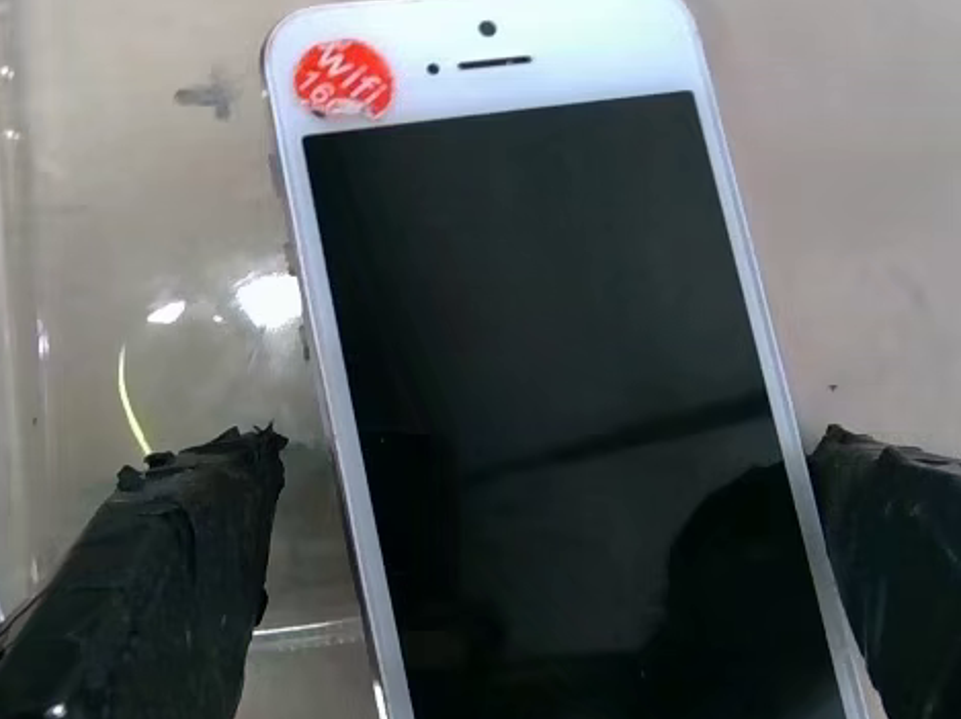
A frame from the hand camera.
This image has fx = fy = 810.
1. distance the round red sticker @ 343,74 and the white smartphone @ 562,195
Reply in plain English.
Straight-line distance, the round red sticker @ 343,74 to the white smartphone @ 562,195: 30 mm.
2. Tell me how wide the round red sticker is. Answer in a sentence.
In reality, the round red sticker is 12 mm wide.
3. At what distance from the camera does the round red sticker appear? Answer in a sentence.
The round red sticker has a depth from the camera of 97 mm.
